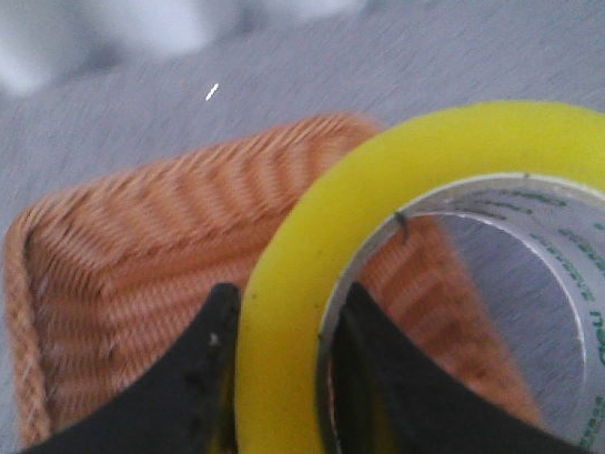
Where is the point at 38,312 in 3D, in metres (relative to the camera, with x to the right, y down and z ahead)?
(-0.145, 0.047, 0.301)

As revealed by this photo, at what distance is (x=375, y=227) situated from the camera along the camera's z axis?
0.328 feet

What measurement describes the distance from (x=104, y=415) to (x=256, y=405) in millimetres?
18

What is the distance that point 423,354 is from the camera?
0.275 feet

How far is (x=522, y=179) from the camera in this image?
0.101 metres

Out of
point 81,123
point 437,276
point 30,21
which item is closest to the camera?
point 437,276

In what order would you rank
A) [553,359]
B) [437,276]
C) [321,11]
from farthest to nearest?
[321,11]
[553,359]
[437,276]

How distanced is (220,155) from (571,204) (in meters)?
0.246

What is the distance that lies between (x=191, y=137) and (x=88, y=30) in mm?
122

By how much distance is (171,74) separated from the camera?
435mm

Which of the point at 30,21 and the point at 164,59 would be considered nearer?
the point at 30,21

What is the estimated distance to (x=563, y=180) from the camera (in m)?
0.100

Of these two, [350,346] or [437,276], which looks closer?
[350,346]

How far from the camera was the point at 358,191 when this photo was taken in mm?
101

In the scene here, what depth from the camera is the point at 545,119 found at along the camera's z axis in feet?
0.334

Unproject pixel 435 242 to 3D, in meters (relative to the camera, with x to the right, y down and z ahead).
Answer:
(0.074, 0.008, 0.308)

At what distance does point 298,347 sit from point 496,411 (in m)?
0.034

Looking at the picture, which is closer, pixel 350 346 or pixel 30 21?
pixel 350 346

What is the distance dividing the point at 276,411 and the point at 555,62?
0.447 m

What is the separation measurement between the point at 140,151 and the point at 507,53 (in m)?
0.300

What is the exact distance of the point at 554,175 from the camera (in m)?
0.100

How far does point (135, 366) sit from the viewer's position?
336 millimetres

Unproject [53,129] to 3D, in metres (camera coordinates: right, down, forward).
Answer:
(-0.191, -0.075, 0.415)
